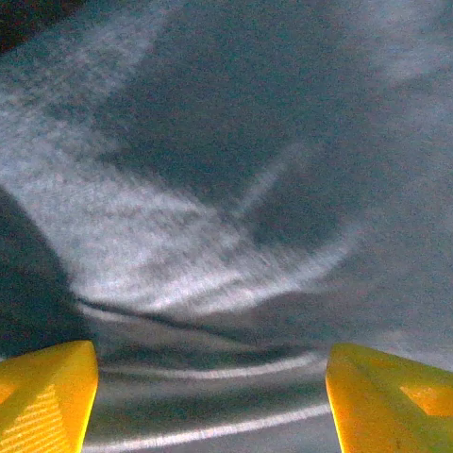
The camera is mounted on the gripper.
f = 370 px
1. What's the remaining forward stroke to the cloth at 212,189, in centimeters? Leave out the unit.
1.4
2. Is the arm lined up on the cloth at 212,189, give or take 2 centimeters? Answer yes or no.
No
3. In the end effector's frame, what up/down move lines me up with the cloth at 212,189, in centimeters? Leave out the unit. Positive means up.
4.1
